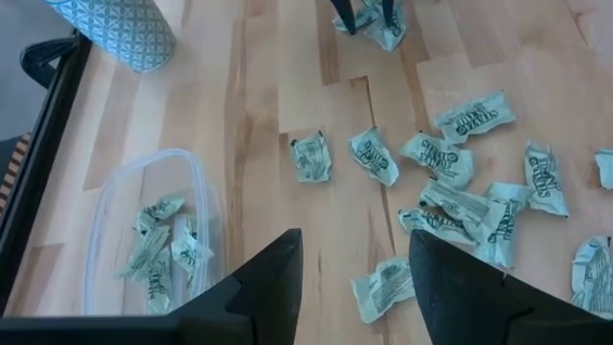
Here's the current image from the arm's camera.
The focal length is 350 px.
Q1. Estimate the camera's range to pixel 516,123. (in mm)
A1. 256 millimetres

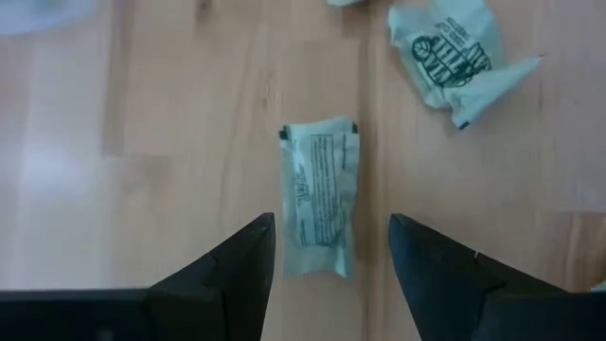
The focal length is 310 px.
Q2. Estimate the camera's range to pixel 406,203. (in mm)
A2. 110 millimetres

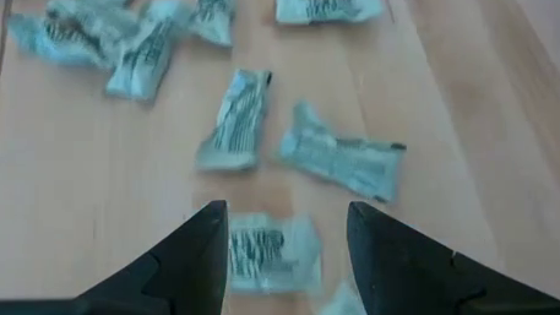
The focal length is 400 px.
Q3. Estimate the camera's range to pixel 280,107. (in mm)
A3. 194 millimetres

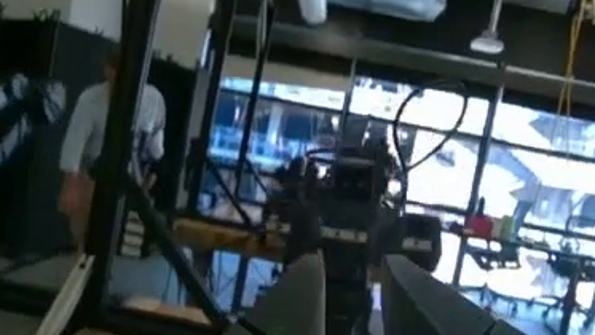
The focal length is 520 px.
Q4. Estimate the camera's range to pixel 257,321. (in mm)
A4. 74 millimetres

